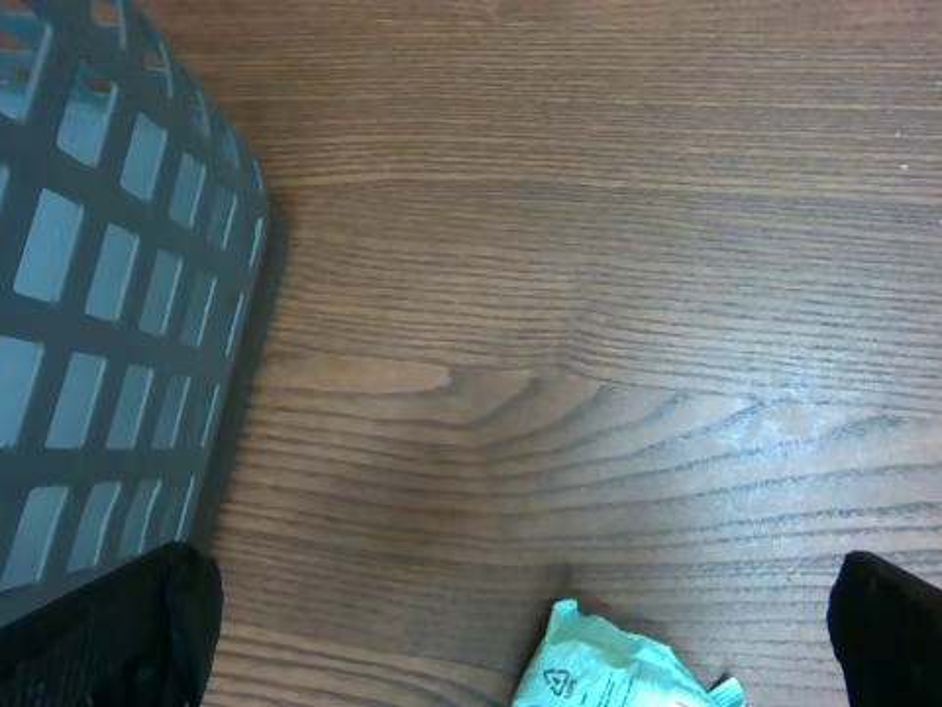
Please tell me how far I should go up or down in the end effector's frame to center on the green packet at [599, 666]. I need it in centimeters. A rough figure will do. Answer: 13 down
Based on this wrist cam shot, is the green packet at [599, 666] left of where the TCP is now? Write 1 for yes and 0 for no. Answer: 0
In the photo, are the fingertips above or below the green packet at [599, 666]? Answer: above
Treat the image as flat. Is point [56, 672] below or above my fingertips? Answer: below
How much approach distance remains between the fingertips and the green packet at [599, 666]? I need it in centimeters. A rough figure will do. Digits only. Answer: 9
